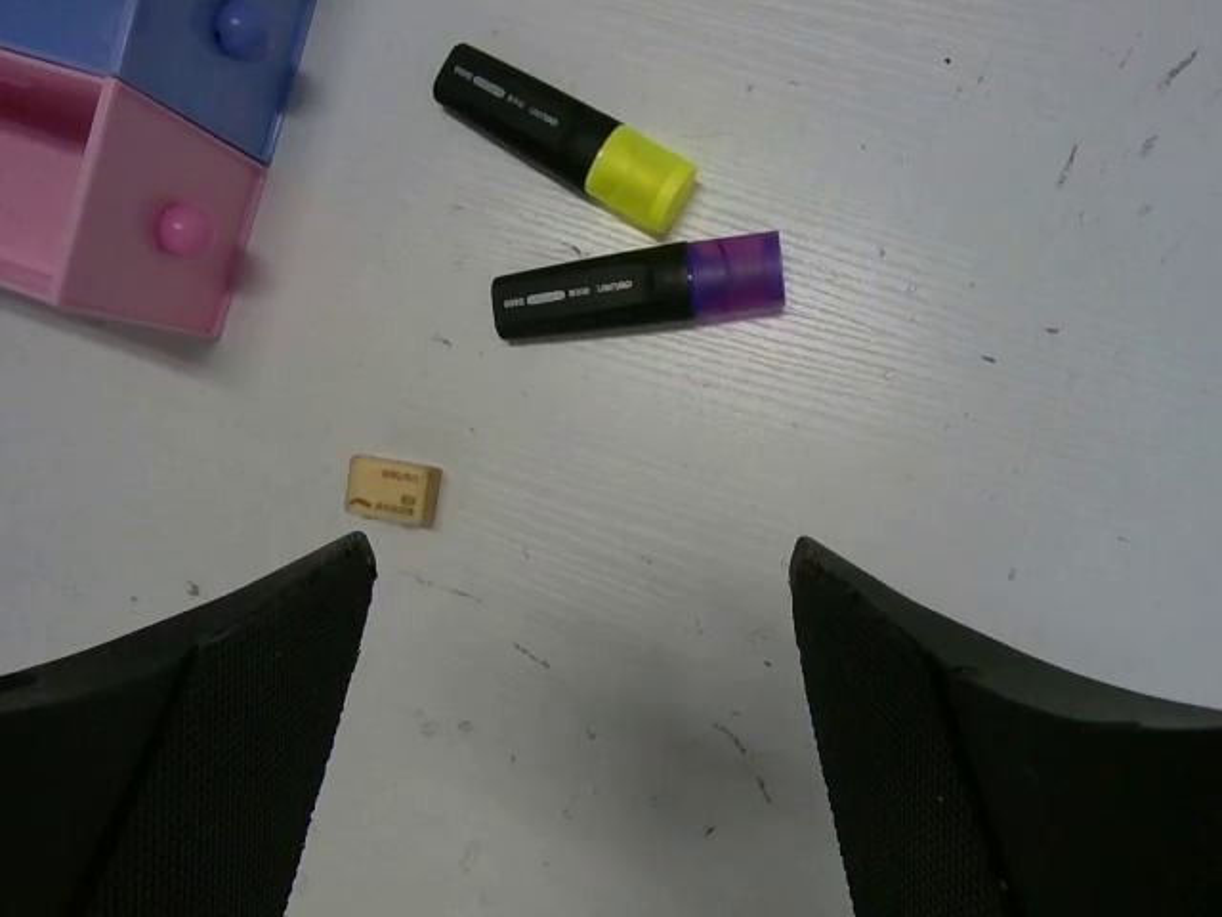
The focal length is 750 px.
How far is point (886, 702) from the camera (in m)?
0.097
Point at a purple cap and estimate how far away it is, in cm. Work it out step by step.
Pixel: (736, 272)
Edges: (692, 283), (780, 270)
Size in pixels = √((780 - 692)² + (283 - 270)²) = 89 px
Real size ≈ 3.0 cm
Depth = focal length × real size / size in pixels = 750 × 3.0 / 89 = 25.3 cm
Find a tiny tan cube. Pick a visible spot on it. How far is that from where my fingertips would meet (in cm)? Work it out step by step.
Where the fingertips would meet: pixel (579, 553), depth ≈ 14.9 cm
Tiny tan cube: pixel (392, 491), depth ≈ 28.3 cm
Forward = object depth - fingertip depth = 28.3 - 14.9 = 13.4 cm
Right of the fingertips ≈ -7.7 cm
Down from the fingertips ≈ -0.8 cm
Distance = √(forward² + right² + down²) = √(13.4² + (-7.7)² + (-0.8)²) = 15.5 cm
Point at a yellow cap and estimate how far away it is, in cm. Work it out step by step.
Pixel: (646, 182)
Edges: (598, 156), (684, 206)
Size in pixels = √((684 - 598)² + (206 - 156)²) = 99 px
Real size ≈ 3.5 cm
Depth = focal length × real size / size in pixels = 750 × 3.5 / 99 = 26.5 cm
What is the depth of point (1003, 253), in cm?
25.2
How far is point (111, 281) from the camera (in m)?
0.251
